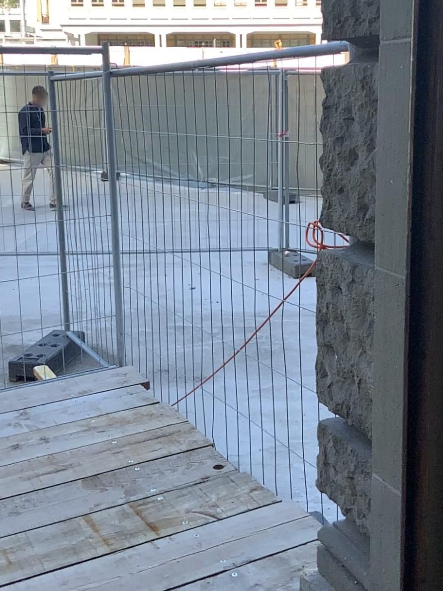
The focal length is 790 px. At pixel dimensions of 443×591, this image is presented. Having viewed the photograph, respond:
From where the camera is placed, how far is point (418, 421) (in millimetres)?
1390

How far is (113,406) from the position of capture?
4.04 metres

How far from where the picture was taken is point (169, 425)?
12.2 feet

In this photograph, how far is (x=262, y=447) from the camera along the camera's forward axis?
421cm

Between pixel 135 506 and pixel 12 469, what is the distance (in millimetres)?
621

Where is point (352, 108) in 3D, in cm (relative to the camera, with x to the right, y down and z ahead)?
(33, -47, 194)

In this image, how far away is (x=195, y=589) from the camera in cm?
260

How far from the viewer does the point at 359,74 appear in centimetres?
187

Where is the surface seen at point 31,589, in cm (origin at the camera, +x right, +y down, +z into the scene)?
(-60, 92, 263)

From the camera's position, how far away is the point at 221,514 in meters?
3.04

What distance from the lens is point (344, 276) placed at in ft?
6.79

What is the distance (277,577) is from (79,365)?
235 centimetres

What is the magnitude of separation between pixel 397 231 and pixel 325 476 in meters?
0.91

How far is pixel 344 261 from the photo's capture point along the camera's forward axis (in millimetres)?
2081

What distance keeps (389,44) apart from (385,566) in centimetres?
122

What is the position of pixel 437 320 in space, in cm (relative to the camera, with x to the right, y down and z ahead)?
(36, 4, 133)
